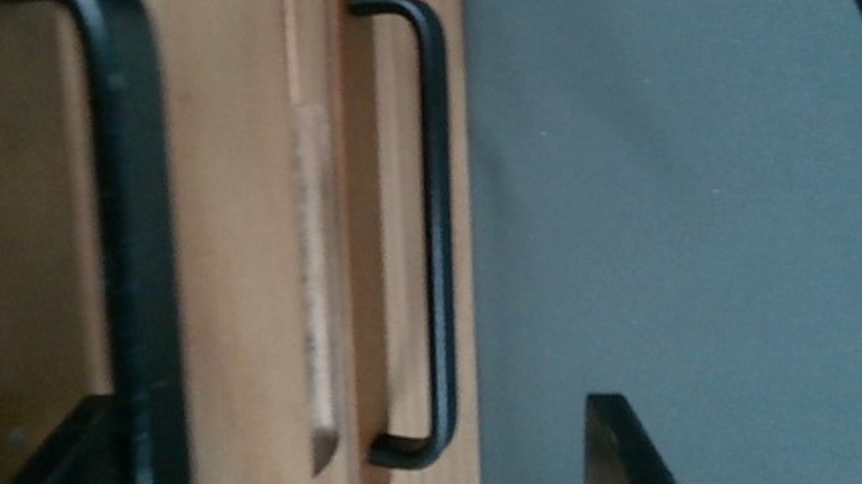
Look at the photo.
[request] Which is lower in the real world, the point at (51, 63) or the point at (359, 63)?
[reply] The point at (359, 63) is lower.
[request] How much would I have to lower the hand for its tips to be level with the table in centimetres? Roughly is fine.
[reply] The drop is 24 cm.
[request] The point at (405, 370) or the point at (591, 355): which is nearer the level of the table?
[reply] The point at (591, 355) is lower.
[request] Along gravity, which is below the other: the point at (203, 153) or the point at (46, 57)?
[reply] It's the point at (203, 153).
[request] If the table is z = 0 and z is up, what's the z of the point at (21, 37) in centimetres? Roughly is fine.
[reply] It's 27 cm up.
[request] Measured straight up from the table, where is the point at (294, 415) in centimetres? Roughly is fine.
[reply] Its height is 18 cm.
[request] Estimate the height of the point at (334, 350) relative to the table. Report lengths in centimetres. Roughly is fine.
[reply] It's 16 cm up.
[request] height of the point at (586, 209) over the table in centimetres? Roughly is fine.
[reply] It's 0 cm up.
